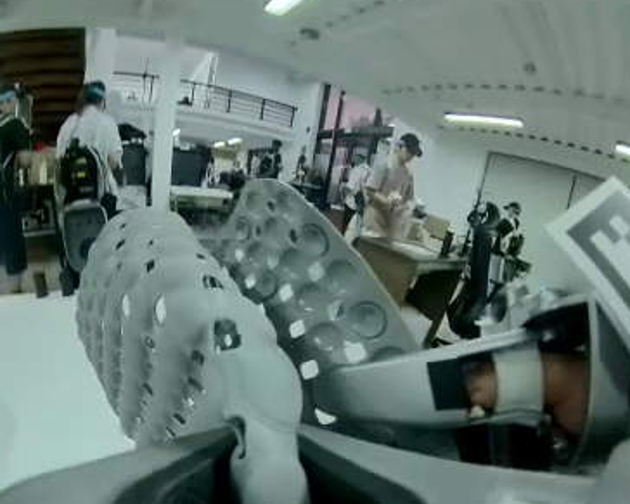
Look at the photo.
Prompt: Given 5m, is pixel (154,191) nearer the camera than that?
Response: Yes.

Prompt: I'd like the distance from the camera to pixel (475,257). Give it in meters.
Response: The camera is 1.661m from pixel (475,257).

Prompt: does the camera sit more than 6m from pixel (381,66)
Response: No.

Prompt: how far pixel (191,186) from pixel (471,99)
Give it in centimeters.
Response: Looks like 415.9cm.

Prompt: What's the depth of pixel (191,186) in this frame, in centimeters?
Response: That's 327.4cm.

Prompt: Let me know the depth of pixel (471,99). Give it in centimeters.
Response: Maybe 353.7cm.

